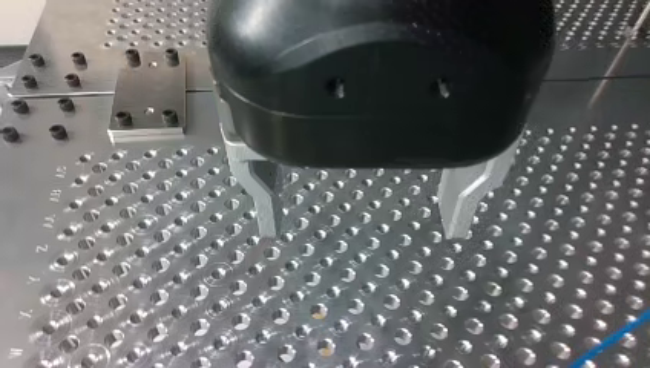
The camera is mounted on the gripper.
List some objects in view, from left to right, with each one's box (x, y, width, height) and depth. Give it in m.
metal plate: [0, 80, 650, 288]; 0.257 m
black screw: [2, 127, 18, 16]; 0.306 m
black screw: [11, 100, 18, 15]; 0.324 m
metal plate: [11, 0, 201, 95]; 0.397 m
black screw: [21, 75, 17, 14]; 0.343 m
black screw: [49, 124, 18, 17]; 0.310 m
black screw: [58, 98, 17, 14]; 0.330 m
black screw: [64, 74, 17, 13]; 0.349 m
black screw: [71, 52, 16, 14]; 0.369 m
metal plate: [109, 52, 76, 91]; 0.350 m
black screw: [115, 112, 18, 15]; 0.315 m
black screw: [126, 49, 15, 18]; 0.368 m
black screw: [162, 109, 17, 18]; 0.324 m
black screw: [164, 48, 15, 18]; 0.374 m

